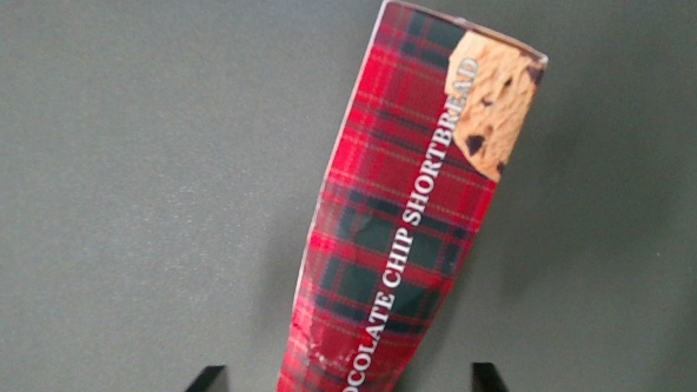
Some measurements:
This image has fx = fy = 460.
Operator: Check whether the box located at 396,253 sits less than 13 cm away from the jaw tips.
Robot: Yes
